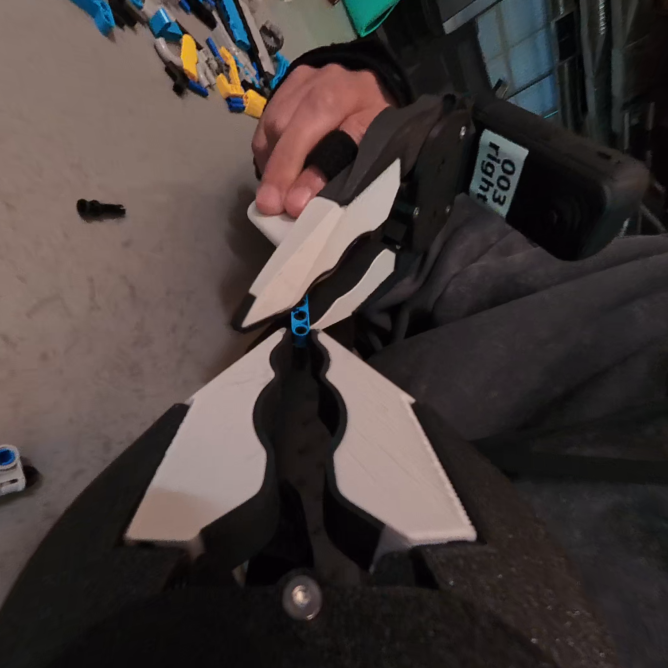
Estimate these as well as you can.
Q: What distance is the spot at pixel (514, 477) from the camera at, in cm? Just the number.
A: 26.7
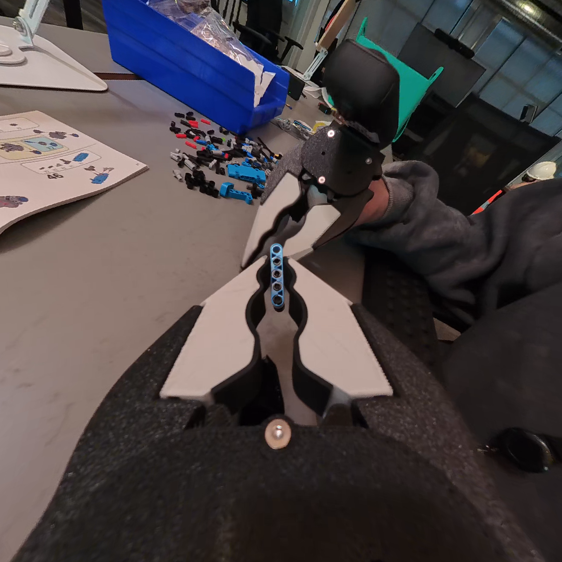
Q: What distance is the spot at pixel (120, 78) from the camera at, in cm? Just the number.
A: 40.2
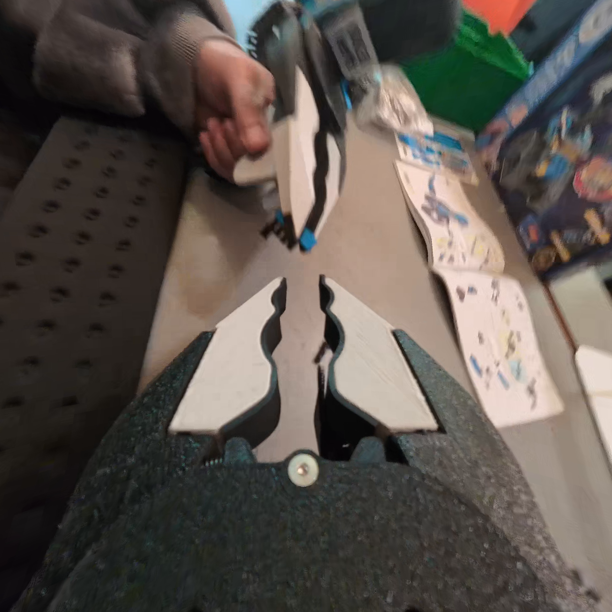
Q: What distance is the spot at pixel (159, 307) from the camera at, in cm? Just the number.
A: 19.4
